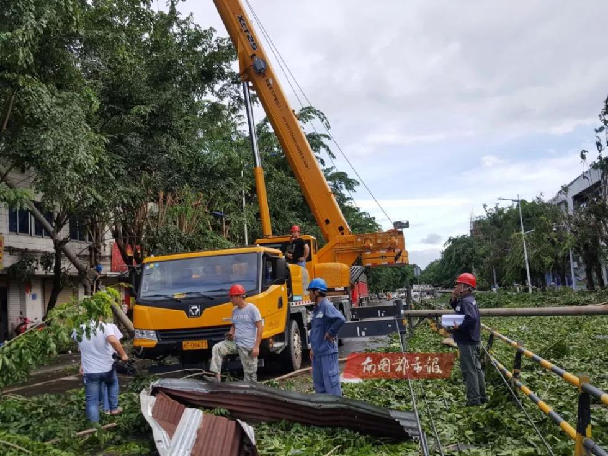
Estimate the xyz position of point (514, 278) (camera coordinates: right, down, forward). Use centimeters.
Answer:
(1941, 463, 5134)

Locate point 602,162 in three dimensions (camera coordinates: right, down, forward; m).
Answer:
(14.67, -3.24, 27.41)

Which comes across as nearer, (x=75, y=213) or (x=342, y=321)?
(x=342, y=321)

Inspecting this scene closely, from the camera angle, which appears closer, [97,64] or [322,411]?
[322,411]

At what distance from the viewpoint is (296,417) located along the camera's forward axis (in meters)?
5.95

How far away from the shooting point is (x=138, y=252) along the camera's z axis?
68.1ft

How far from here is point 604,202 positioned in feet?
95.9

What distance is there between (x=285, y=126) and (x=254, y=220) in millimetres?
9929

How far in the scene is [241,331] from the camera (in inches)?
323

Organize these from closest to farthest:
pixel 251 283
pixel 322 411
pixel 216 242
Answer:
1. pixel 322 411
2. pixel 251 283
3. pixel 216 242

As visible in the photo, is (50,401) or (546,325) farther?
(546,325)

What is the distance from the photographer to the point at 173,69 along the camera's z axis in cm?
1647

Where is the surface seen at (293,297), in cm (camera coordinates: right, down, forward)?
(-20, 138, 1109)

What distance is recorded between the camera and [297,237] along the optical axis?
12656mm

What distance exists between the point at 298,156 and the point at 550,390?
364 inches

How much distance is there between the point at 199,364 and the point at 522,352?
5404mm

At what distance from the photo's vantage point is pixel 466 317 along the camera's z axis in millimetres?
6848

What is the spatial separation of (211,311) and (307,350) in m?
3.95

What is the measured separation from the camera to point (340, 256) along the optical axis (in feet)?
47.0

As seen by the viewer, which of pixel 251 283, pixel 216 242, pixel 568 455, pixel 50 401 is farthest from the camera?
pixel 216 242

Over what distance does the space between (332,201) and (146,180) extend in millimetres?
5754

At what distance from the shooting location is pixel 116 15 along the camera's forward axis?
14.9 metres

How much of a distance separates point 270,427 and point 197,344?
356 cm
